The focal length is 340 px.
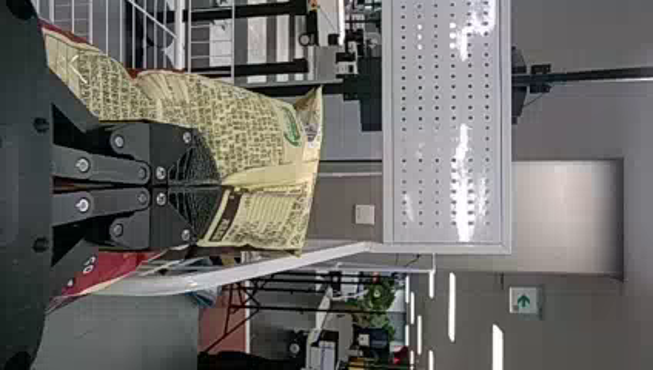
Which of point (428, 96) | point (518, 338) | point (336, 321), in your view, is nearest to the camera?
point (428, 96)

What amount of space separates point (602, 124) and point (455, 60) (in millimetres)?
2287

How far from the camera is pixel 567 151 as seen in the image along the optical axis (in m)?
2.424

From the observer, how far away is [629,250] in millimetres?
1926

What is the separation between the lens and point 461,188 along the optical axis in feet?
1.682

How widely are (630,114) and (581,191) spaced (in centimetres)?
52.9

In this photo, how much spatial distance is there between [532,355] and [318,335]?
9.036ft

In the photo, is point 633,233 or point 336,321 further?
point 336,321

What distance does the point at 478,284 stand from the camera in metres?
3.041

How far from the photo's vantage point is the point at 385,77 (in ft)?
1.712

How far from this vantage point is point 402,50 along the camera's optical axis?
1.705 ft

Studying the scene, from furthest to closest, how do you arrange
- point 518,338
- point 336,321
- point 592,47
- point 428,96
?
point 336,321, point 518,338, point 592,47, point 428,96

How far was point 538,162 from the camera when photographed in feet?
6.717

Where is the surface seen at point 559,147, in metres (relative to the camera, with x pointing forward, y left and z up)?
(2.509, -1.727, 0.275)

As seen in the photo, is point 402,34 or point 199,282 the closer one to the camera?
point 199,282

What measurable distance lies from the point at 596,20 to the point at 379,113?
1.980 m

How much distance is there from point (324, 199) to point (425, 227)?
1.743 metres

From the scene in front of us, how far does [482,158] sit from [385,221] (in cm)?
17.7

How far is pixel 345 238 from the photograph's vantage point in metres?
2.227

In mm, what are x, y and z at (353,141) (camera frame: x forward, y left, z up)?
(2232, -146, 283)

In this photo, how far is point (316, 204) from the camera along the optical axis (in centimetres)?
225.8

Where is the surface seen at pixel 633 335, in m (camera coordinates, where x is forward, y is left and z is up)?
(1.937, -1.758, -0.883)
